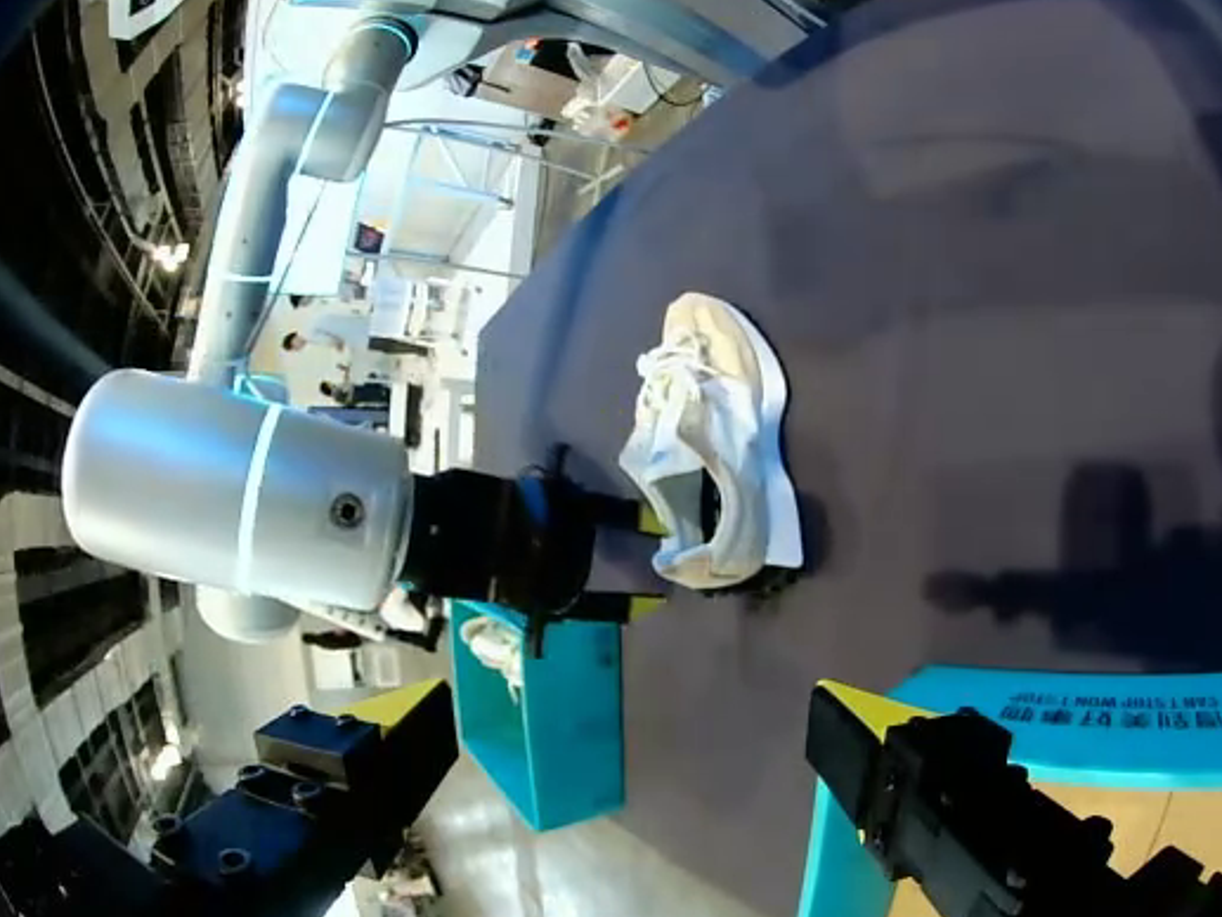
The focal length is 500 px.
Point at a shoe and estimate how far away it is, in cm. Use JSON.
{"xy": [710, 428], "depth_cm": 39.0}
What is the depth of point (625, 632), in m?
0.636
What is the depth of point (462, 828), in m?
4.832
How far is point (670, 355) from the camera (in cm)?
42.8
